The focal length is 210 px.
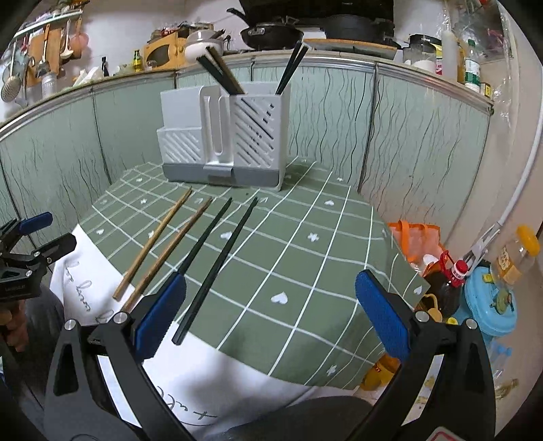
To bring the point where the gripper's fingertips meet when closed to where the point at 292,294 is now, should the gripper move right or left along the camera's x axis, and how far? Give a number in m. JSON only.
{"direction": "right", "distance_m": 0.021}

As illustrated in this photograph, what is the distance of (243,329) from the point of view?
0.16m

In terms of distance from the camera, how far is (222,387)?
0.12m

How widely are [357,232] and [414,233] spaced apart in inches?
17.96

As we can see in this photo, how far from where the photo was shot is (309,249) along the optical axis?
0.25 m

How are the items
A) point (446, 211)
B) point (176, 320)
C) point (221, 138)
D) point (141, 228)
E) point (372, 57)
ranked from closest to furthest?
1. point (176, 320)
2. point (141, 228)
3. point (221, 138)
4. point (372, 57)
5. point (446, 211)

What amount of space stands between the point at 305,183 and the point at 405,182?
45.5 centimetres

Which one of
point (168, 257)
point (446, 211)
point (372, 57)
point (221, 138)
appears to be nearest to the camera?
point (168, 257)

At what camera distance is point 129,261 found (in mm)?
216

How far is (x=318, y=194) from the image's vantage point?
35.9 cm

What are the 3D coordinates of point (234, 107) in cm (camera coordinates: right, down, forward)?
(-5.3, -16.7, 28.5)

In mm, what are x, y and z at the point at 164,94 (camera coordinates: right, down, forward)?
(-197, -230, 308)

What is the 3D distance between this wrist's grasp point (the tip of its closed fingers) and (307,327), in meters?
0.08

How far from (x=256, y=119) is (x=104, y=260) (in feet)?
0.98

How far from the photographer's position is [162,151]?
1.169ft

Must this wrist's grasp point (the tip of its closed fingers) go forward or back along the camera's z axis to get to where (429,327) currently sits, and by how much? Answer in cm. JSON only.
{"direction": "back", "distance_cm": 7.5}

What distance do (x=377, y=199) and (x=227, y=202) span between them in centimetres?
58.6

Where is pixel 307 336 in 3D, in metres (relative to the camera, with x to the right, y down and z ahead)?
(0.033, 0.103, 0.157)

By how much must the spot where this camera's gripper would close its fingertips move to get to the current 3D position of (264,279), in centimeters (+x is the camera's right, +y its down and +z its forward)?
(-0.6, 2.8, 8.0)

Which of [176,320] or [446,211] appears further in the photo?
[446,211]

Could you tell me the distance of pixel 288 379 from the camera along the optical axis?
137mm

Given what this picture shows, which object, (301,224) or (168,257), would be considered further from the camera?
(301,224)

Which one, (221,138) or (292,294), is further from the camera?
(221,138)

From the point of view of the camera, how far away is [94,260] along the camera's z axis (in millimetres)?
208

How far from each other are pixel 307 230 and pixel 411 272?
0.539 ft

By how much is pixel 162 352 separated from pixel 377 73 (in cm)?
77.7

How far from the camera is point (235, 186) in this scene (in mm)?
370
